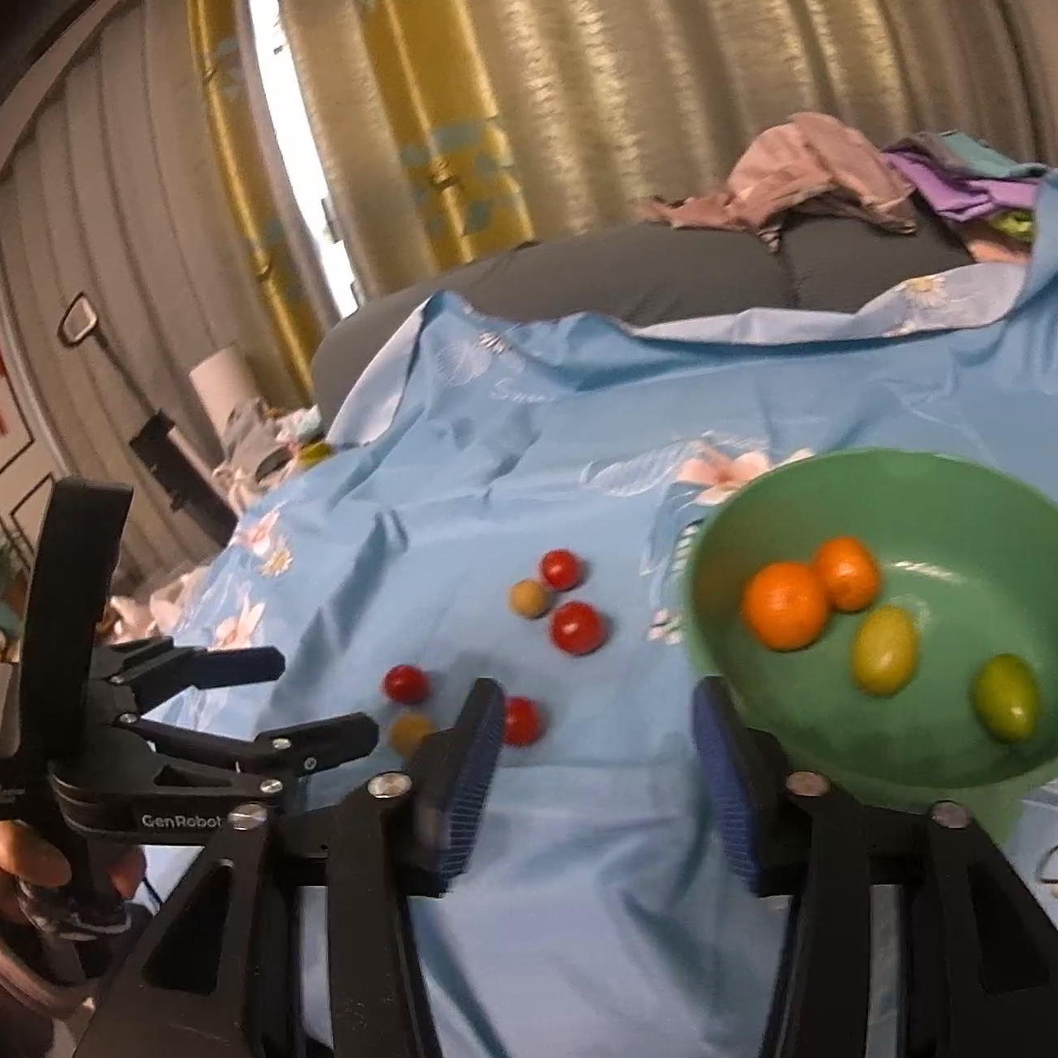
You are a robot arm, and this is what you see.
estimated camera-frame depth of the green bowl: 8.6 inches.
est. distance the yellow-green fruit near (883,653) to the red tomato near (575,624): 6.4 inches.
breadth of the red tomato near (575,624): 1.2 inches.
